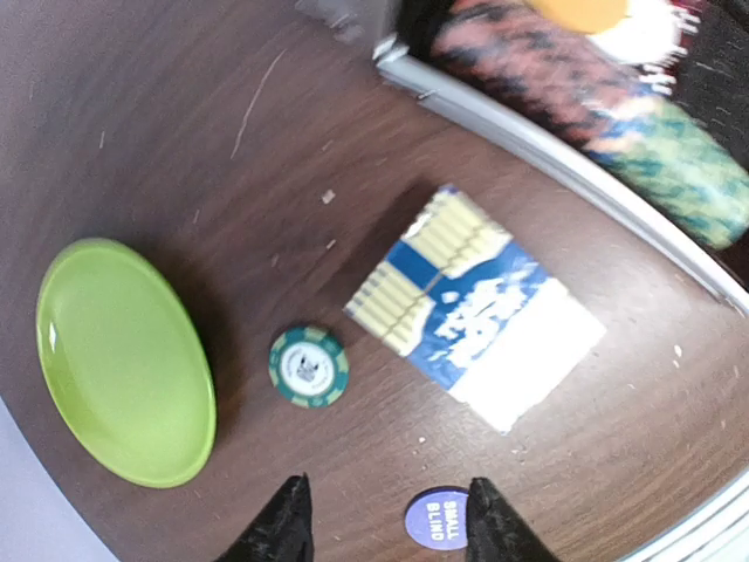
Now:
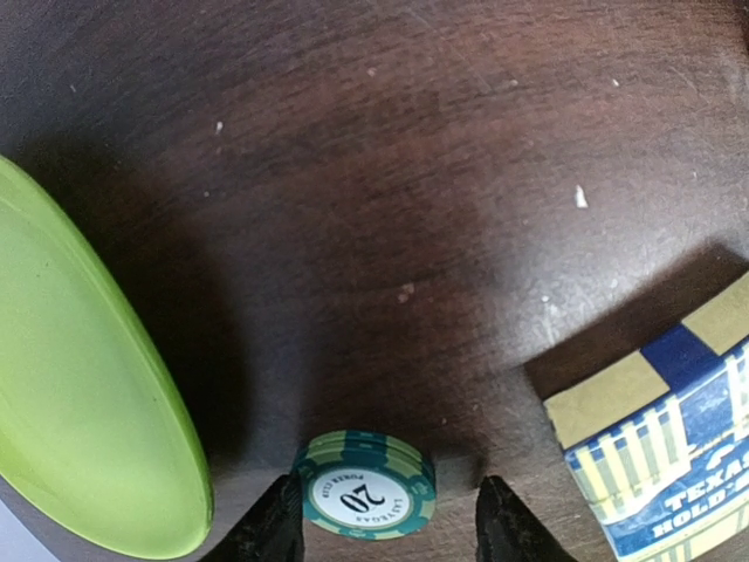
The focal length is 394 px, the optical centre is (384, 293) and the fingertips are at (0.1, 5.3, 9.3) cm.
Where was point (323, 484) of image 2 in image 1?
[285, 365]
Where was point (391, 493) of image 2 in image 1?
[318, 356]
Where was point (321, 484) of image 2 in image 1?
[284, 365]
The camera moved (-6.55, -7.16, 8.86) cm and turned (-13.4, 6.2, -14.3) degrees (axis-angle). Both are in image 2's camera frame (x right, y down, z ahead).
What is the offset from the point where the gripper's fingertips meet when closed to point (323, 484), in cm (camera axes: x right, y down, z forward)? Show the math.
Same point in image 1: (285, 365)
Lens distortion: large, but it mostly cancels out here
With the camera's turn undone = (285, 365) rotated by (13.4, -6.2, 14.3) degrees = (236, 241)
Parallax in y = 241 − 484 = -243 px
Pixels from centre = 241 − 293 = -52 px
Depth = (focal length × move down − pixels from centre × move ahead) ÷ parallax = (394 × (-7.16) − (-52) × 8.86) ÷ (-243) = (-2821.04 − (-460.72)) ÷ (-243) = -2360.32 ÷ (-243) = 9.7 cm
Right of the camera ≈ -1.7 cm
Down from the camera ≈ 5.1 cm
Offset = (right, down, depth) − fingertips = (-1.7, 5.1, 9.7) − (0.1, 5.3, 9.3) = (-1.8, -0.2, 0.4) cm
Is that point where the fingertips would close? yes
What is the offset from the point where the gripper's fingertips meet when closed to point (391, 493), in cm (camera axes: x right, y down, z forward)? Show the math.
Same point in image 1: (318, 356)
Lens distortion: large, but it mostly cancels out here
With the camera's turn undone = (318, 356) rotated by (13.4, -6.2, 14.3) degrees = (272, 241)
Parallax in y = 241 − 493 = -252 px
Pixels from centre = 241 − 293 = -52 px
Depth = (focal length × move down − pixels from centre × move ahead) ÷ parallax = (394 × (-7.16) − (-52) × 8.86) ÷ (-252) = (-2821.04 − (-460.72)) ÷ (-252) = -2360.32 ÷ (-252) = 9.4 cm
Right of the camera ≈ 0.2 cm
Down from the camera ≈ 5.2 cm
Offset = (right, down, depth) − fingertips = (0.2, 5.2, 9.4) − (0.1, 5.3, 9.3) = (0.1, -0.1, 0.1) cm
Is that point where the fingertips would close? yes
